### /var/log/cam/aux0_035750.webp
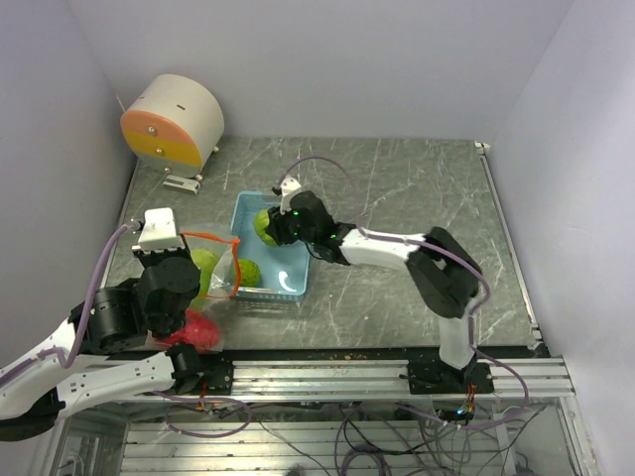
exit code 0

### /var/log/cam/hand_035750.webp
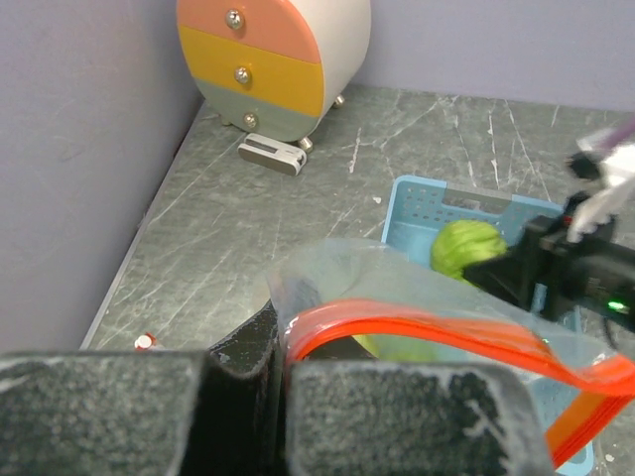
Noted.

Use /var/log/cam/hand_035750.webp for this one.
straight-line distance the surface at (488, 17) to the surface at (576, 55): 16.0 centimeters.
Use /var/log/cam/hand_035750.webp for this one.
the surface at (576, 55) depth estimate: 61.6 centimeters.
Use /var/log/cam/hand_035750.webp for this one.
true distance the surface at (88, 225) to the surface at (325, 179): 33.0 centimeters.
